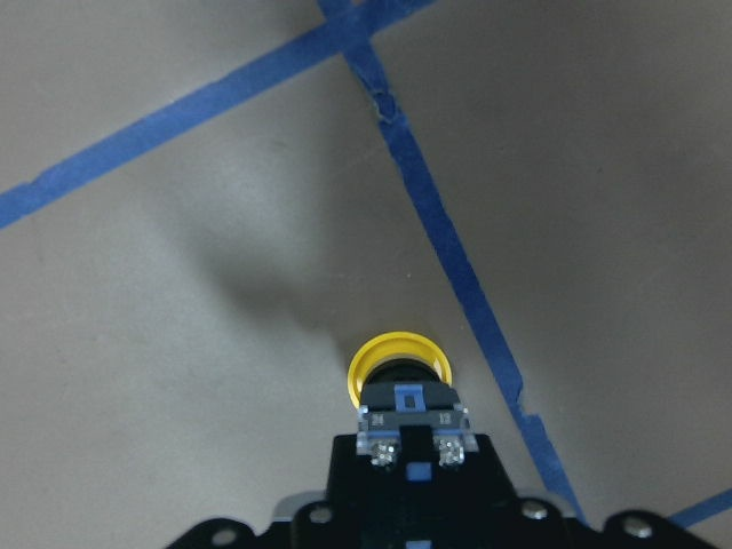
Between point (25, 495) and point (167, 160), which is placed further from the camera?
point (25, 495)

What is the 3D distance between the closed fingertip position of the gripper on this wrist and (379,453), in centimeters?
3.3

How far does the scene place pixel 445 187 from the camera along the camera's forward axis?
8.05 inches

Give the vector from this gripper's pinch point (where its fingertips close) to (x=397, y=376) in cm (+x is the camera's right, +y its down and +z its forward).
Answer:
(-0.2, -2.2, 2.7)

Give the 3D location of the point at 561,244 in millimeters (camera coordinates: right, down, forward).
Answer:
(76, -13, 211)

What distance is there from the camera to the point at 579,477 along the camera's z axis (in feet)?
0.772

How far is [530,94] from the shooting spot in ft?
0.646

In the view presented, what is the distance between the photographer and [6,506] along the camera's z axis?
229 mm

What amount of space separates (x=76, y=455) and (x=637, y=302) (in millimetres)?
244

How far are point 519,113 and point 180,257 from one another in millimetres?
141

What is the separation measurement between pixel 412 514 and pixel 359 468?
0.017 meters

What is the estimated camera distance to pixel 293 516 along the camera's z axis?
0.113 metres

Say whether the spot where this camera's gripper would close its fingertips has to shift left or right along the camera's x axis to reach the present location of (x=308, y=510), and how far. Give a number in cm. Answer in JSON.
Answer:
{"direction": "left", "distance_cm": 2.5}

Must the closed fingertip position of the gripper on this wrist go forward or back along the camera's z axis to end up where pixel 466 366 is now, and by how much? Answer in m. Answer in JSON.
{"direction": "forward", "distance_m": 0.061}

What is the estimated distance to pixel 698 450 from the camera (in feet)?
0.768

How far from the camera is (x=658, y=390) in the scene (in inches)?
8.94

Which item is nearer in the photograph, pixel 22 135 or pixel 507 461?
pixel 22 135

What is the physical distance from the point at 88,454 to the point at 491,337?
17.7cm

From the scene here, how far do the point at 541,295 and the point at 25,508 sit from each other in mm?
239

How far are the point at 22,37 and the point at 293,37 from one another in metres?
0.096

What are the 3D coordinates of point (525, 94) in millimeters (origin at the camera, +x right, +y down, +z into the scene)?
(58, -68, 197)

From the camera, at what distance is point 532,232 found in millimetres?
209

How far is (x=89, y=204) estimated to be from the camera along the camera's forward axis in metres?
0.201

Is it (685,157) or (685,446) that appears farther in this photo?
(685,446)

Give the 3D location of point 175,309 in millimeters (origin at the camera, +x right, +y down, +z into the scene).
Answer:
(-77, 13, 212)
